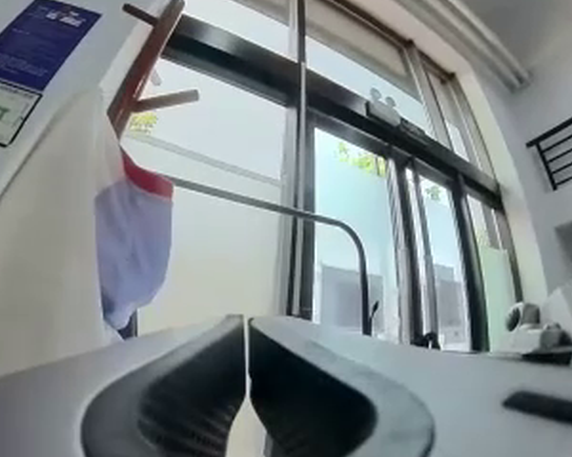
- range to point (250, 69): 1.5m.
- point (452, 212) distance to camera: 2.2m.
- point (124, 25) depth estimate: 0.8m.
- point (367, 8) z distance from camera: 2.7m.
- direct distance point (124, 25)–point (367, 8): 3.0m.
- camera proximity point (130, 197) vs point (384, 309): Point (130, 197).
